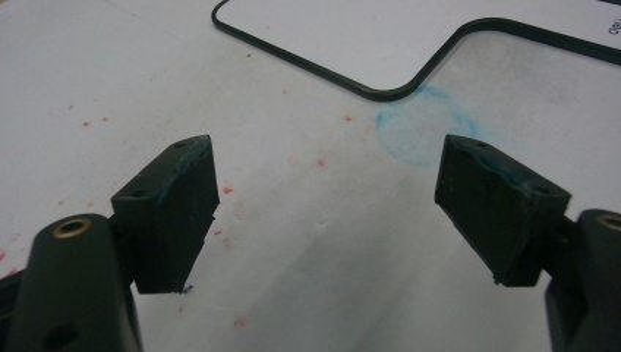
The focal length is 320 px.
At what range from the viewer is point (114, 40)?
235 millimetres

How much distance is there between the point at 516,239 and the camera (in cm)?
7.6

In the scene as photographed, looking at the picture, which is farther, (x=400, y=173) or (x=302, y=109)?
(x=302, y=109)

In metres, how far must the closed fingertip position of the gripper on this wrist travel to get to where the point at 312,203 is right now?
0.036

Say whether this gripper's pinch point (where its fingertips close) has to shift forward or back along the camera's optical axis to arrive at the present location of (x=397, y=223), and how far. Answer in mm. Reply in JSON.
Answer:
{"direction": "forward", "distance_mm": 21}

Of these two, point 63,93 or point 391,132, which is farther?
point 63,93

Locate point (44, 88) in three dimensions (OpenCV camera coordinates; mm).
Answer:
(-182, -60, 215)

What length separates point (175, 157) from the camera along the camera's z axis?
8.8cm

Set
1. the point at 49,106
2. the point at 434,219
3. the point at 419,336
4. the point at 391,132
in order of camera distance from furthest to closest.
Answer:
the point at 49,106, the point at 391,132, the point at 434,219, the point at 419,336

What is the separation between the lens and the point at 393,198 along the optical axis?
0.134 meters

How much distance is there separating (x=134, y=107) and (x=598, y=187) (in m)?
0.233

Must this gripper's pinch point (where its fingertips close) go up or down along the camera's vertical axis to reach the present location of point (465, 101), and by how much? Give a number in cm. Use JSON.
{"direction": "up", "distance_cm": 3.2}

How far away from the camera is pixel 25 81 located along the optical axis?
0.732 feet

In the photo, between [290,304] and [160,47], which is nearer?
[290,304]

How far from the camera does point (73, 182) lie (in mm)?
166

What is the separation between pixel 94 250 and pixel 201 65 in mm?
166

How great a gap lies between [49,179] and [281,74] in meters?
0.140

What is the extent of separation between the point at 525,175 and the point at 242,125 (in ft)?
0.427

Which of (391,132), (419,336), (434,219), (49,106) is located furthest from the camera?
(49,106)

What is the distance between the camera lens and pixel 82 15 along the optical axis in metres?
0.262

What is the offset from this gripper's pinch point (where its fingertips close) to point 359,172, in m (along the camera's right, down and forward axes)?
(0.017, 0.003, 0.036)

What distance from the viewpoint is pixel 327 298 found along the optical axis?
11.7 cm

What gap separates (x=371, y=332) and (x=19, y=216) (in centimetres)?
17.9

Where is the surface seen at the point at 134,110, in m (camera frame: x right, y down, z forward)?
(-0.106, -0.039, 0.189)

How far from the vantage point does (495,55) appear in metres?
0.167

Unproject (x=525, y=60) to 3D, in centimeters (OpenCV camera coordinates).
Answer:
(11.0, -5.9, 16.2)
